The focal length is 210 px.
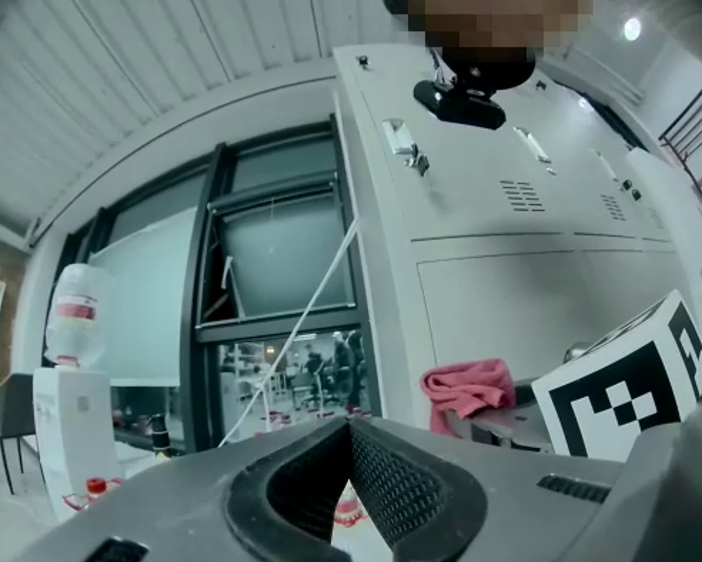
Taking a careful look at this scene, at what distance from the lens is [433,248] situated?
256 millimetres

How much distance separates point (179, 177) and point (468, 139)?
2204mm

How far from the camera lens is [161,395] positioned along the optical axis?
938 mm

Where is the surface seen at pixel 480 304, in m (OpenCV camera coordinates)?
(0.148, 0.024, 0.227)

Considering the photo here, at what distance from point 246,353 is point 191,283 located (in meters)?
0.487

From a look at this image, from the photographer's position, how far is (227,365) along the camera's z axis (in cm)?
105.6

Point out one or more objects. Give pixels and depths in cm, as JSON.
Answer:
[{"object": "cloth", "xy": [465, 391], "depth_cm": 14.2}]

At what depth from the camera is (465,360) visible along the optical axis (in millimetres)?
206

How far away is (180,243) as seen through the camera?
123.0 centimetres

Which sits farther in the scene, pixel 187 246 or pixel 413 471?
pixel 187 246

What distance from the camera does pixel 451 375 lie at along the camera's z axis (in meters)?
0.159

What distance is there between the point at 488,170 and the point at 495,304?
0.750ft

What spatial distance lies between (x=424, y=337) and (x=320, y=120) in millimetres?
1869

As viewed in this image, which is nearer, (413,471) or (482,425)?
(413,471)

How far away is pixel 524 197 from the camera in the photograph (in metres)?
0.285

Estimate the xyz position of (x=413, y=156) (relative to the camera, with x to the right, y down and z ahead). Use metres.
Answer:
(0.089, -0.181, 0.291)

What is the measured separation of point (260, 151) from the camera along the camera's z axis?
1.593 m
